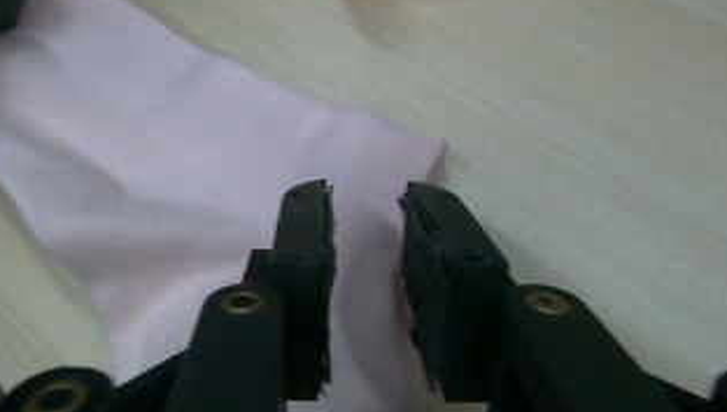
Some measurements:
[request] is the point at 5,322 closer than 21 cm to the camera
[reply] yep
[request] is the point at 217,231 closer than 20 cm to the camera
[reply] yep
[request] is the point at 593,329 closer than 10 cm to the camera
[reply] yep
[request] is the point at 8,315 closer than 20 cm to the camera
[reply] yep
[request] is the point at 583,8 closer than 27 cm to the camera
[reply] yep
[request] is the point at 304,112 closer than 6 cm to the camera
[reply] nope
